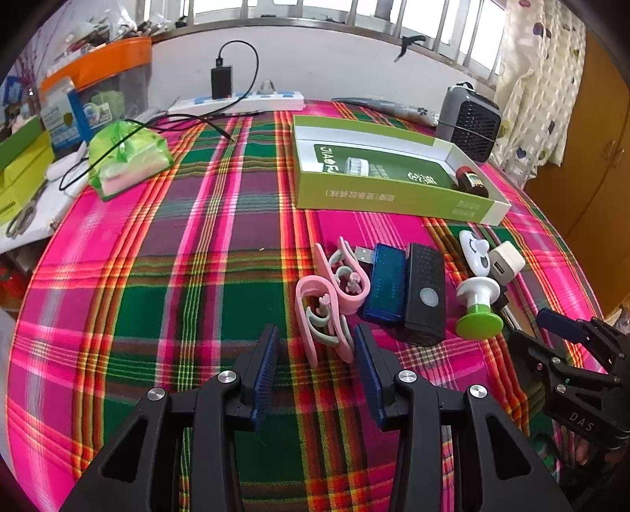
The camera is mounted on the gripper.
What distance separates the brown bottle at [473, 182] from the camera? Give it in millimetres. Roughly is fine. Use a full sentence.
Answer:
Looking through the camera, the brown bottle at [473, 182] is about 222 mm away.
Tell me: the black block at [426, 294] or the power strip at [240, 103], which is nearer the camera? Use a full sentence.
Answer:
Of the power strip at [240, 103] and the black block at [426, 294], the one nearer the lens is the black block.
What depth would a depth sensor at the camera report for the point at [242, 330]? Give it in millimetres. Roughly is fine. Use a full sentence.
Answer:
The distance between the lens and the point at [242, 330] is 125 mm.
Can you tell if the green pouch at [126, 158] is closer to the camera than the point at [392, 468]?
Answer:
Nope.
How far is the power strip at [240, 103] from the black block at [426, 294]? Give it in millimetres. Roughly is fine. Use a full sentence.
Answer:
The estimated distance from the black block at [426, 294] to the power strip at [240, 103] is 417 mm.
